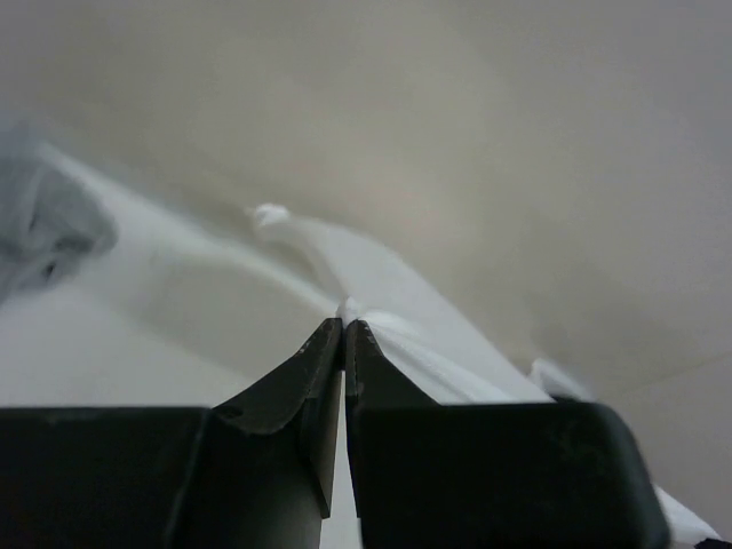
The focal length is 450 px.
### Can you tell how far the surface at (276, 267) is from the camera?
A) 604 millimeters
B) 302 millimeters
A) 604 millimeters

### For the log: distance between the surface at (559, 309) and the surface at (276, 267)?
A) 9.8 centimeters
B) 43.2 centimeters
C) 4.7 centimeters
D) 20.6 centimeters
B) 43.2 centimeters

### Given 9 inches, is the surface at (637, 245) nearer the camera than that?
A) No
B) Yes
A) No

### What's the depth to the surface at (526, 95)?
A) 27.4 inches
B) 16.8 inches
B) 16.8 inches

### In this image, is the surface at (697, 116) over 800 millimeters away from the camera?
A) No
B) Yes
A) No

